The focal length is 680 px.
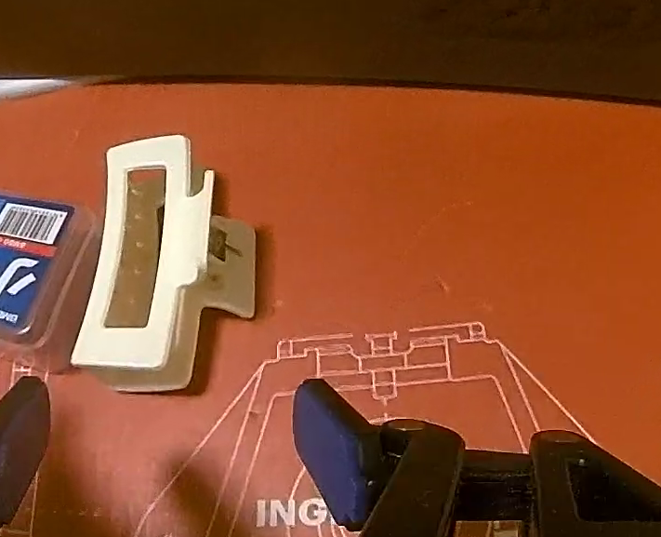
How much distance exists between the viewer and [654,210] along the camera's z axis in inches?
9.30

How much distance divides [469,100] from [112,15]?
0.475ft

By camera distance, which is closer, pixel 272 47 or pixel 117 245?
pixel 117 245

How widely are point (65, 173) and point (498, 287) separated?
177mm

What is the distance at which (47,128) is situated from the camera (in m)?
0.283

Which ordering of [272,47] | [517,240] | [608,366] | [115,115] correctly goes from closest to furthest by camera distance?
1. [608,366]
2. [517,240]
3. [272,47]
4. [115,115]

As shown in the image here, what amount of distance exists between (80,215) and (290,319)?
80 millimetres

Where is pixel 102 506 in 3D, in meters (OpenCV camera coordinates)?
(-0.070, 0.078, 0.206)

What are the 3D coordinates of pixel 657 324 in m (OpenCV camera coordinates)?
(0.112, 0.020, 0.217)

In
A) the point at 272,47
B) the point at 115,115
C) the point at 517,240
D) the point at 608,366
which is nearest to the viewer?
the point at 608,366

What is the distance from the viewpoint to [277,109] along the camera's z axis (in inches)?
10.79

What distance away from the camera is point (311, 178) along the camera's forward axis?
0.257 metres

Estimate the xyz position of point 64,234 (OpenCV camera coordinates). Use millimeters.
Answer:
(-88, -11, 219)

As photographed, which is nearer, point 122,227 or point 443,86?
point 122,227

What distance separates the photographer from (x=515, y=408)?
0.211 metres

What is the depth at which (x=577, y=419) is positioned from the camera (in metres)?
0.207

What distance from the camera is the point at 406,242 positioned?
0.241m

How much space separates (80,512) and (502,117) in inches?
8.18

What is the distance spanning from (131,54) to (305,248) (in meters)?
0.113

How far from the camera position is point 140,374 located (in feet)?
0.673

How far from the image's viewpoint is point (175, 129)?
0.903ft

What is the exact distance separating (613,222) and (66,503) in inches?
8.26
